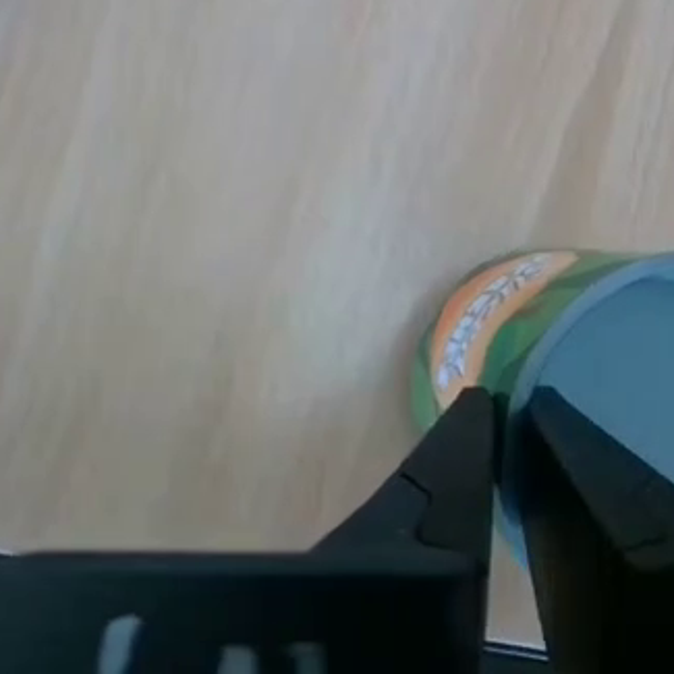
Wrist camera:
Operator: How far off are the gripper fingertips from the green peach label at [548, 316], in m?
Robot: 0.018
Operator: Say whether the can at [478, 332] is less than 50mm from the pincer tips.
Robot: Yep.
